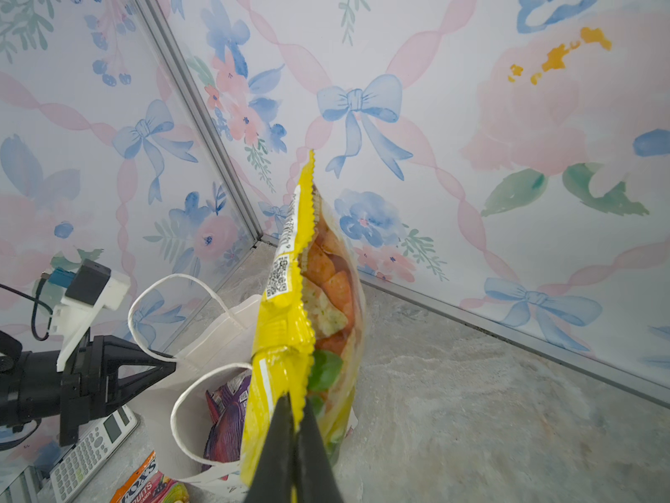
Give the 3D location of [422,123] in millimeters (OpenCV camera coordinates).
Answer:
(118, -166, 411)

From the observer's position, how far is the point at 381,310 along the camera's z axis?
2.041 ft

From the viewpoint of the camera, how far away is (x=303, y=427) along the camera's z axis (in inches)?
2.94

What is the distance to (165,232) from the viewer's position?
64.5 centimetres

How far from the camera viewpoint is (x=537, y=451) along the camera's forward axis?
43.7 cm

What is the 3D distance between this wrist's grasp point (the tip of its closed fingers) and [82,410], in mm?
279

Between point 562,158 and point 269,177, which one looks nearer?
point 562,158

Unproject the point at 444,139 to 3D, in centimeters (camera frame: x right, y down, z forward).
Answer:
(14.6, -14.3, 41.1)

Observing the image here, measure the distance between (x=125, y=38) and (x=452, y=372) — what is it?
2.726 feet

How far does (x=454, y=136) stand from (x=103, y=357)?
48.5 cm

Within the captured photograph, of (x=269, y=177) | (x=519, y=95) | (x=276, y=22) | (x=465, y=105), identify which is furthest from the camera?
(x=269, y=177)

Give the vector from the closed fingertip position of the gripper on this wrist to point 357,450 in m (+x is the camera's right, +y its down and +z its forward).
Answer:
(0.045, 0.249, 0.369)

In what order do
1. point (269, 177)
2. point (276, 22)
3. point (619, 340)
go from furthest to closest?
point (269, 177) > point (619, 340) > point (276, 22)

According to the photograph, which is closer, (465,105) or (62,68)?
(465,105)

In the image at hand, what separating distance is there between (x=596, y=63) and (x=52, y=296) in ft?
1.817

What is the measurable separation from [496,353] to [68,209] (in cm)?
81.6

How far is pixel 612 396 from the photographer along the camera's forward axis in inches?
18.47

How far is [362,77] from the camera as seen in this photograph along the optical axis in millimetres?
410

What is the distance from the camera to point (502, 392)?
1.610ft

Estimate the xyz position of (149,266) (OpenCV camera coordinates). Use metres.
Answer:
(-0.451, 0.034, 0.628)

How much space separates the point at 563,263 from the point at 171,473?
0.550 m

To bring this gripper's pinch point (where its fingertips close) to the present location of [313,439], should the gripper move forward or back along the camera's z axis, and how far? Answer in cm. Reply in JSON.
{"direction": "back", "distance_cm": 2.2}

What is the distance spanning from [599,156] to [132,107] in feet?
2.422

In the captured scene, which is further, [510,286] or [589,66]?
[510,286]

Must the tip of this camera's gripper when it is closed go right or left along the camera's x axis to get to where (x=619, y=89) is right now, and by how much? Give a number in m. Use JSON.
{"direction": "right", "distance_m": 0.275}

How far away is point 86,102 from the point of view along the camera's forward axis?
458 millimetres

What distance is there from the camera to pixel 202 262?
0.759 metres
